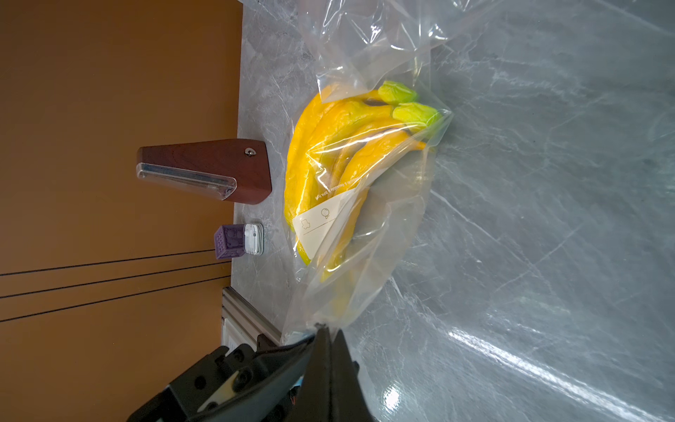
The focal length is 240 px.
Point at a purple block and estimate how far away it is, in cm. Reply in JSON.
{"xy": [228, 238], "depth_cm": 50.6}
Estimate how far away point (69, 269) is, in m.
0.44
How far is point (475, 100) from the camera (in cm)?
20.8
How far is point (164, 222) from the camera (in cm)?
53.5
